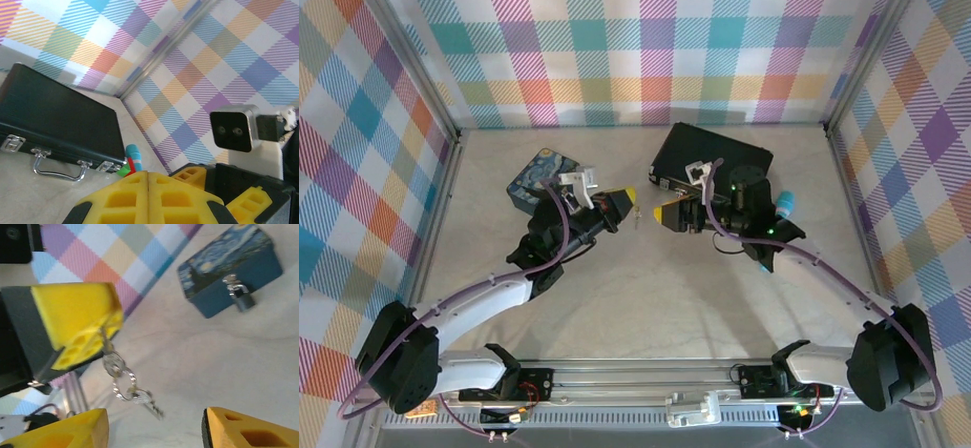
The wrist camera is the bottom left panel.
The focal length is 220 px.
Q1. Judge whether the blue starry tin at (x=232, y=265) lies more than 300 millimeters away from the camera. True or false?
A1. True.

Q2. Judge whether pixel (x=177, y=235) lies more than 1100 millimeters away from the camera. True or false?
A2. False.

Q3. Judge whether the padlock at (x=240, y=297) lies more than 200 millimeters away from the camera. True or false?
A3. True.

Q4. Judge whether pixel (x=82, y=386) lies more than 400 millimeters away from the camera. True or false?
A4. True.

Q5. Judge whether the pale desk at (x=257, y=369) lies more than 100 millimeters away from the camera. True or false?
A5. True.

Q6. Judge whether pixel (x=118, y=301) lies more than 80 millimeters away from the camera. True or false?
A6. True.

